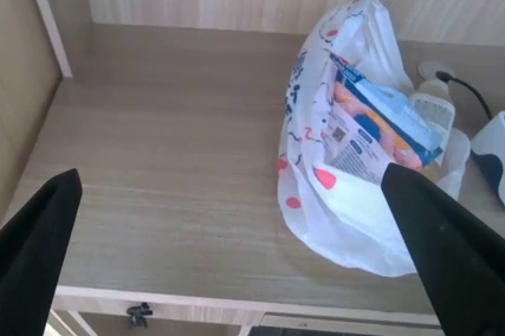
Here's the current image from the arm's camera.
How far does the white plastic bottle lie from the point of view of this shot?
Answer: Roughly 50.3 centimetres from the viewpoint.
